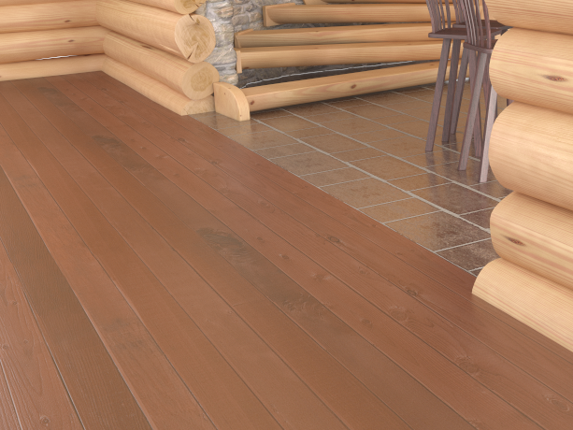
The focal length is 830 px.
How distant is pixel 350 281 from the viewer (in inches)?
156

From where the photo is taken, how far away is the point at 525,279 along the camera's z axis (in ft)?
11.6

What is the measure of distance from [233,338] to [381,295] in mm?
746

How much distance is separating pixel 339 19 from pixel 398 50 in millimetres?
877

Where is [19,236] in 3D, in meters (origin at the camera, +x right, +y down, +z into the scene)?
(-1.51, 0.13, 4.81)

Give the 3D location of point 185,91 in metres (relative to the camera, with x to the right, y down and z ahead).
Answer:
(-0.90, -1.11, 7.59)

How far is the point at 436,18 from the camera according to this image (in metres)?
5.92

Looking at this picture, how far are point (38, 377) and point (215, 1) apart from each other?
16.3 feet

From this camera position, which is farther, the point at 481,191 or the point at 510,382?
the point at 481,191

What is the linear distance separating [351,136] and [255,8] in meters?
2.88

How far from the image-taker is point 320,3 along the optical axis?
930 centimetres

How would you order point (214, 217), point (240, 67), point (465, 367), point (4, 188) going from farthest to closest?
point (240, 67)
point (4, 188)
point (214, 217)
point (465, 367)

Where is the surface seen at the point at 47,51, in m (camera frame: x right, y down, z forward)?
(-2.79, -1.90, 10.00)

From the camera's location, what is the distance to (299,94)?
25.1ft

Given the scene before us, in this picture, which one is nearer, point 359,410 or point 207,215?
point 359,410

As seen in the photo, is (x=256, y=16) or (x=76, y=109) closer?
(x=76, y=109)

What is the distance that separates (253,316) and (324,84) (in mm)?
4442

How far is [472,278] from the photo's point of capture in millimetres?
3919

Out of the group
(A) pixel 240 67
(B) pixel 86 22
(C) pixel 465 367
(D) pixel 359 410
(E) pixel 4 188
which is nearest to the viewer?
(D) pixel 359 410

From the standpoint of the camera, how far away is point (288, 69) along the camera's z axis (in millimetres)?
9429

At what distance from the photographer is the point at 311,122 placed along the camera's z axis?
23.5 ft

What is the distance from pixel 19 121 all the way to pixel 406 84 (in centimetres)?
368

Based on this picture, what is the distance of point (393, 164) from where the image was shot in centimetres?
585
